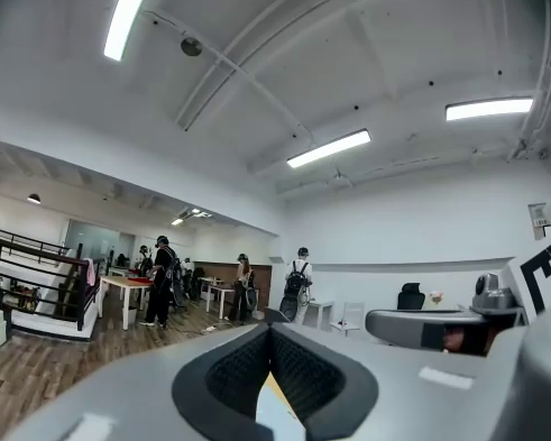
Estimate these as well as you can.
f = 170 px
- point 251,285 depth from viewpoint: 160.6 inches.
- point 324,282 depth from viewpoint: 135.4 inches.
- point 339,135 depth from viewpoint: 111.3 inches.
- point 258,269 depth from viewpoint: 194.0 inches.
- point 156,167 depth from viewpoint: 92.6 inches.
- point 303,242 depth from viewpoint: 158.6 inches.
